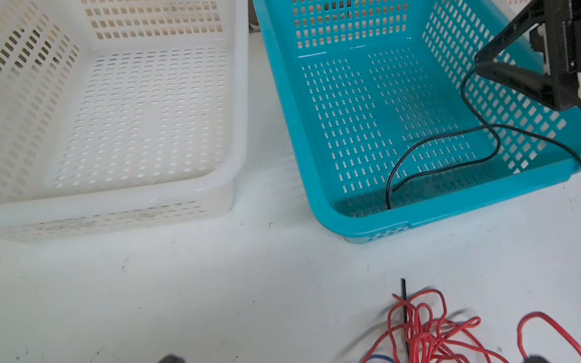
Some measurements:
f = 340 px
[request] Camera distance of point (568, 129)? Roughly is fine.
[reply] Point (568, 129) sits about 27 centimeters away.
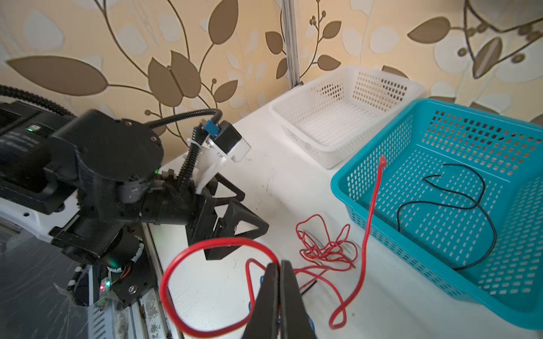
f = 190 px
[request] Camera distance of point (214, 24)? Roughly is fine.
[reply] Point (214, 24) sits about 59 centimeters away.
